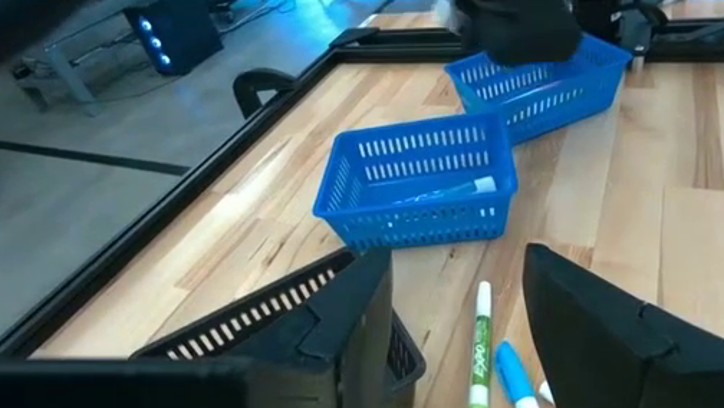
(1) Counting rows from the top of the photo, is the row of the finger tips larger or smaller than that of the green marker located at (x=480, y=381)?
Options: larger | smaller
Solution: smaller
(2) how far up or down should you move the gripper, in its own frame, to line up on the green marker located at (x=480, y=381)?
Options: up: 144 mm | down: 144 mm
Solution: down: 144 mm
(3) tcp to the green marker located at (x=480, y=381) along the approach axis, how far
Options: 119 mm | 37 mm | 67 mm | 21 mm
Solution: 119 mm
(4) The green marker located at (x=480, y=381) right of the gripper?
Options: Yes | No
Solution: Yes
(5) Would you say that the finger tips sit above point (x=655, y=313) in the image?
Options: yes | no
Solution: yes
